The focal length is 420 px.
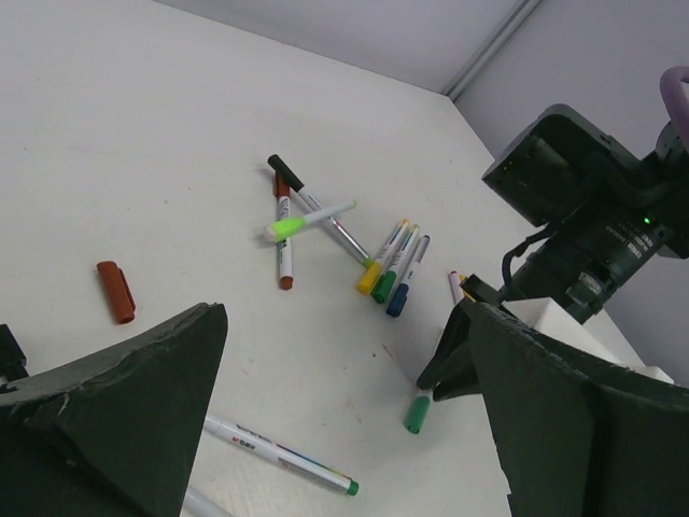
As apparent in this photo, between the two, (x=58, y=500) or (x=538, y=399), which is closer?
(x=58, y=500)

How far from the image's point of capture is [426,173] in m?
0.607

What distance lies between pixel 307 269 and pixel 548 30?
0.691 metres

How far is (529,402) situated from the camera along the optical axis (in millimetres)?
100

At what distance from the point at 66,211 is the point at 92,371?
0.248 metres

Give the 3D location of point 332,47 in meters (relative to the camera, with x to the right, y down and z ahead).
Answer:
(-0.021, -0.348, 0.679)

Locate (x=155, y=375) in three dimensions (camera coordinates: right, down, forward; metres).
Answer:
(-0.044, 0.026, 0.098)

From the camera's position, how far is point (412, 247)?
1.562 feet

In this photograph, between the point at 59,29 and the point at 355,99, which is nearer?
the point at 59,29

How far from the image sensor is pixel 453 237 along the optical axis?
1.781ft

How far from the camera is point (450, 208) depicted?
1.913 ft

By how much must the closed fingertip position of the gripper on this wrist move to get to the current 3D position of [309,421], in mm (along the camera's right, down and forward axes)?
(-25, 91, 141)

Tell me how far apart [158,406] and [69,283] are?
0.203 m

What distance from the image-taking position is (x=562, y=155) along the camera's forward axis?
0.868ft

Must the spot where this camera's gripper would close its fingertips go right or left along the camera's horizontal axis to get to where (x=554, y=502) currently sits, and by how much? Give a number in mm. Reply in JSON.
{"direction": "right", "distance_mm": 44}

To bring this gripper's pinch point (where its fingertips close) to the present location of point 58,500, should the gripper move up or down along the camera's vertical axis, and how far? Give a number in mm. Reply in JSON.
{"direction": "down", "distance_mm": 22}

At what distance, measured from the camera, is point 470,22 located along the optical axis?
29.87 inches

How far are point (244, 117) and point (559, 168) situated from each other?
0.322 meters

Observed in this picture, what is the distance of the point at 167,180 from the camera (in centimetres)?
34.6

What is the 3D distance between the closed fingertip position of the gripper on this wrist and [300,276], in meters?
0.218

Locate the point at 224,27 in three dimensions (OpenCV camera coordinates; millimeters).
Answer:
(-157, -306, 545)

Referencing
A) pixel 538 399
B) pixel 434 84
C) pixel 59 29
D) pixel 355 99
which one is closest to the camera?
pixel 538 399

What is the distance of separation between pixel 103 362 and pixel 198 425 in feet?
0.148

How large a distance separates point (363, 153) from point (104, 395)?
49.8 centimetres

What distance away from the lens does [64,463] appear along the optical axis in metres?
0.068

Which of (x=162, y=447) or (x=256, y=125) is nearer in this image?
(x=162, y=447)

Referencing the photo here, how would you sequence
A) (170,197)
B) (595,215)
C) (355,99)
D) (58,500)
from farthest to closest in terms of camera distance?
1. (355,99)
2. (170,197)
3. (595,215)
4. (58,500)
